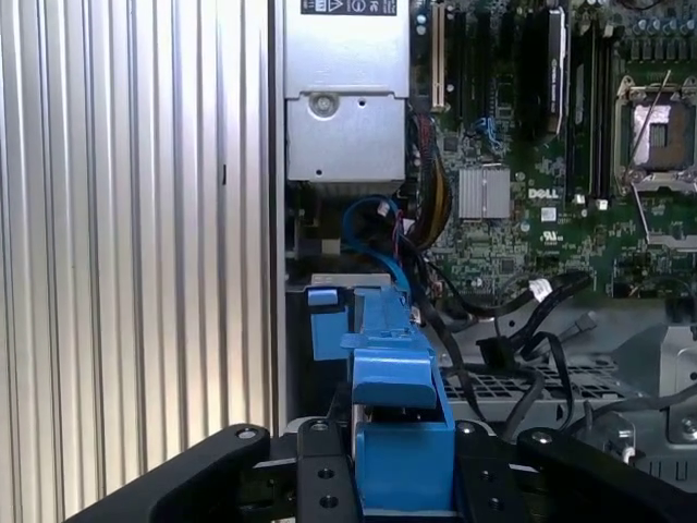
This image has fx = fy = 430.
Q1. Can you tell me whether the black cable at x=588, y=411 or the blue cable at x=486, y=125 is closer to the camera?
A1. The black cable

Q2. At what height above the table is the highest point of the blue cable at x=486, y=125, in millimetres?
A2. ~38 mm

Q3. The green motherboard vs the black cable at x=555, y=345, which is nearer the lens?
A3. The black cable

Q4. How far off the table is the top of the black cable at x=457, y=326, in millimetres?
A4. ~33 mm

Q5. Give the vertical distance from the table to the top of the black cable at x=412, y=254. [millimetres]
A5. ~103 mm

